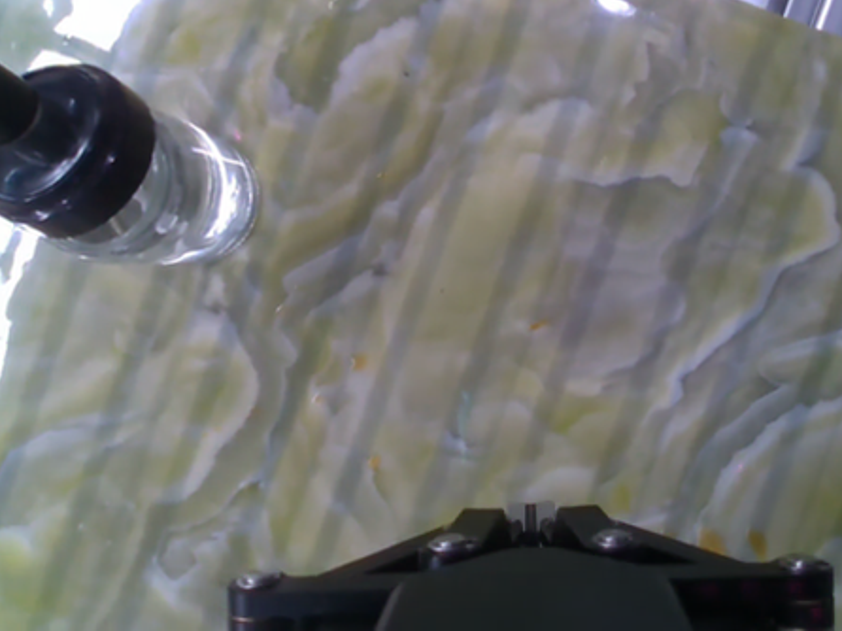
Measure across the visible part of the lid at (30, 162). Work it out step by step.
Physical size ≈ 5.5 cm
Edge pixels: (17, 221), (52, 68)
Size in pixels = √((52 - 17)² + (221 - 68)²) = 157 px
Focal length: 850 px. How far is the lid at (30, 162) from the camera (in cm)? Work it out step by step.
Depth = focal length × physical size / size in pixels = 850 × 5.5 / 157 = 29.8 cm
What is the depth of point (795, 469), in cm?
42.4
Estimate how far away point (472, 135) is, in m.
0.419
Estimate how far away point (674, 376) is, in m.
0.423
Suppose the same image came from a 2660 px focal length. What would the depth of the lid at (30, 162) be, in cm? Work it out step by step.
Depth = focal length × physical size / size in pixels = 2660 × 5.5 / 157 = 93.2 cm
